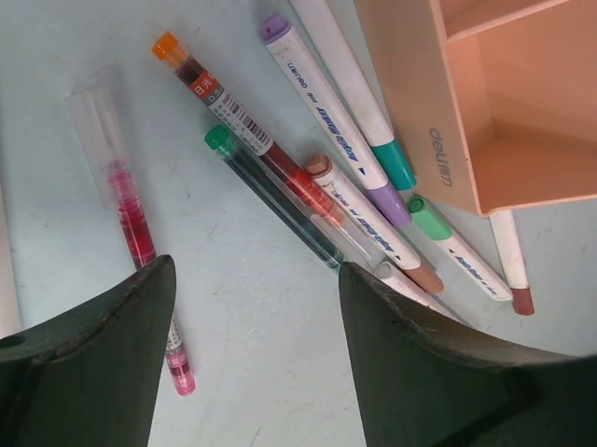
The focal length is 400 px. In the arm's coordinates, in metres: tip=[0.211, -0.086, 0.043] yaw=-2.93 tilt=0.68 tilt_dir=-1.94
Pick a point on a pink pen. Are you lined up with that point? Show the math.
Pink pen: at (90, 102)
Going straight down, the gripper lands at: (221, 239)
Gap right in the image ≈ -0.048 m
Gap up in the image ≈ 0.061 m
Image right, in the arm's axes = (cos(yaw), sin(yaw)) = (cos(-2.93), sin(-2.93)) = (-0.978, -0.210)
Image up, in the arm's axes = (-sin(yaw), cos(yaw)) = (0.210, -0.978)
Move = gap right * image right + gap up * image up = -0.048 * (-0.978, -0.210) + 0.061 * (0.210, -0.978) = (0.060, -0.050) m
Goal = tip + move = (0.211, -0.086) + (0.060, -0.050) = (0.271, -0.136) m
Distance to move = sqrt(0.060^2 + (-0.050)^2) = 0.078 m
Lined up (within 0.02 m)? 0.078 >= 0.02, so no
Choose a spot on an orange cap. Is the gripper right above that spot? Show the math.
Orange cap: at (170, 51)
Going straight down, the gripper lands at: (221, 239)
Gap right in the image ≈ -0.019 m
Gap up in the image ≈ 0.078 m
Image right, in the arm's axes = (cos(yaw), sin(yaw)) = (cos(-2.93), sin(-2.93)) = (-0.978, -0.210)
Image up, in the arm's axes = (-sin(yaw), cos(yaw)) = (0.210, -0.978)
Move = gap right * image right + gap up * image up = -0.019 * (-0.978, -0.210) + 0.078 * (0.210, -0.978) = (0.035, -0.072) m
Goal = tip + move = (0.211, -0.086) + (0.035, -0.072) = (0.246, -0.158) m
Distance to move = sqrt(0.035^2 + (-0.072)^2) = 0.080 m
Lined up (within 0.02 m)? 0.080 >= 0.02, so no
